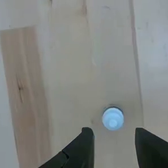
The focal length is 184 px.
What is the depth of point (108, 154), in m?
0.187
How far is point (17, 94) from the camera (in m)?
0.187
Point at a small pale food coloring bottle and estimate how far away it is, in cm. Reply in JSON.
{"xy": [113, 119], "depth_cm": 14.6}
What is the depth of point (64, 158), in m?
0.069
